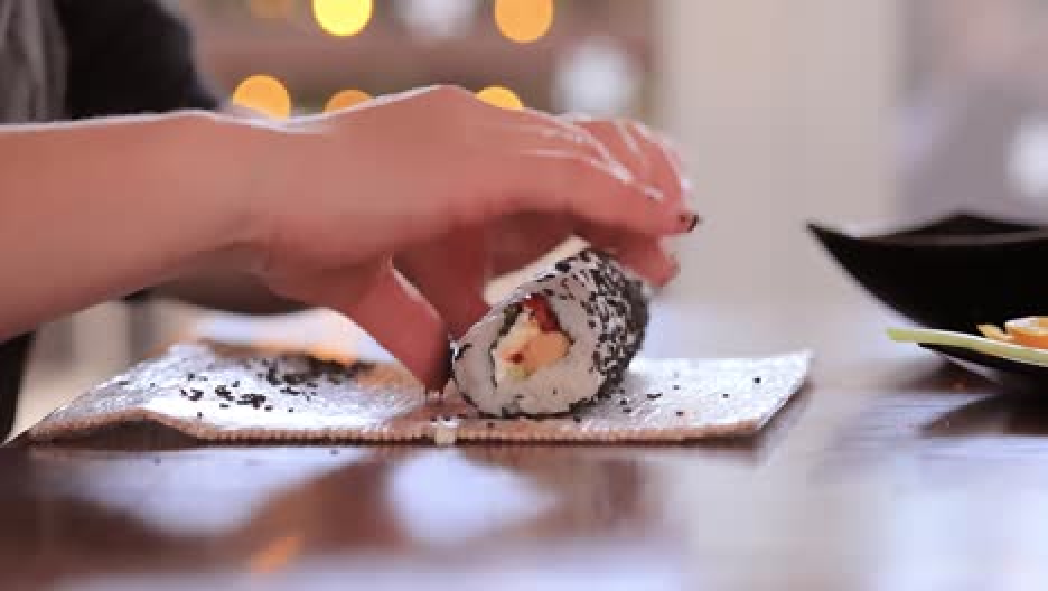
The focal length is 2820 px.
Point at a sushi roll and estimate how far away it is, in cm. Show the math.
Location: (554, 341)
Endpoints: (464, 397), (643, 285)
Span in the image = √((643 − 464)² + (397 − 285)²) = 211 px
Physical span ≈ 7.5 cm
Distance = focal length × physical span ÷ span in the image = 2820 × 7.5 ÷ 211 = 100.2 cm
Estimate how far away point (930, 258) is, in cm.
114.2
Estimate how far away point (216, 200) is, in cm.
96.3
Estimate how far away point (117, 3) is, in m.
1.472
